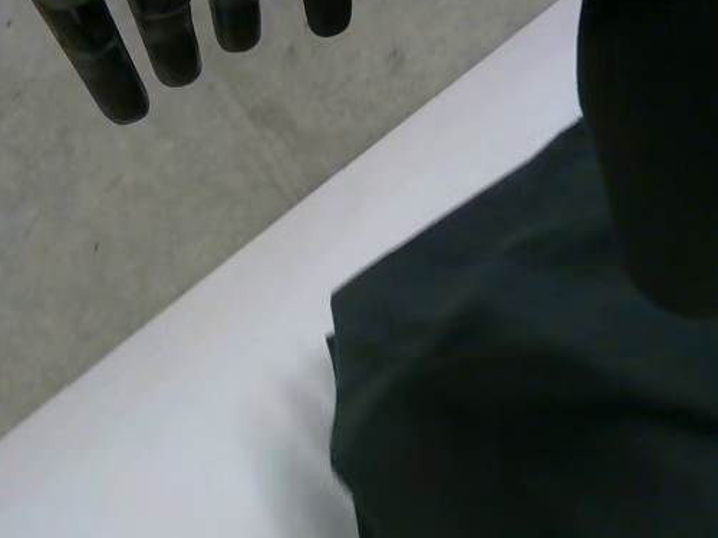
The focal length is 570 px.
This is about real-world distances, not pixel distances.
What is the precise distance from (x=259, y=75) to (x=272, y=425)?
1.422ft

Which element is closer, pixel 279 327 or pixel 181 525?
pixel 181 525

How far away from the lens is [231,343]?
1.538 feet

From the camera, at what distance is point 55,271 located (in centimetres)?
57.7

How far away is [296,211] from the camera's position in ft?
2.175

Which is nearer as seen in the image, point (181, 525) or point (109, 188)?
point (181, 525)

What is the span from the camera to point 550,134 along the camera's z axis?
450 millimetres

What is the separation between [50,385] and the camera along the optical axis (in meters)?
0.596

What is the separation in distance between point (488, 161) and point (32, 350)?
497 millimetres

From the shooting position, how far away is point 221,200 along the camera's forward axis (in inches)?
25.32

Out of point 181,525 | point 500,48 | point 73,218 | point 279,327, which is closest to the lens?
point 181,525

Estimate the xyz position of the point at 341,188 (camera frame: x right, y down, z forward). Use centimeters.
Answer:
(-2.1, -9.3, 64.5)

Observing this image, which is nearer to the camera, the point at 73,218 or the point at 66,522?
the point at 66,522

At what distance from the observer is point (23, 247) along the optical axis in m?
0.560

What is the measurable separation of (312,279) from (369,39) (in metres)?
0.360

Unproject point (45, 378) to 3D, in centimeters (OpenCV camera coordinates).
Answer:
(-33.4, 11.6, 59.3)

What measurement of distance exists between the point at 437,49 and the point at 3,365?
2.069ft

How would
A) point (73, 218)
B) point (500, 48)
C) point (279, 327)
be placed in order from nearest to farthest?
point (279, 327) < point (73, 218) < point (500, 48)

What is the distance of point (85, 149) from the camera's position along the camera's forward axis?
56.8cm

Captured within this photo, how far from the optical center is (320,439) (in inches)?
12.28

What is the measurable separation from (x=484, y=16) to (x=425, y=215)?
1.427 ft

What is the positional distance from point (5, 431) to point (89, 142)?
0.315 meters

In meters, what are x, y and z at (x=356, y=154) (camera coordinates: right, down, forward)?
(-0.003, -0.145, 0.709)
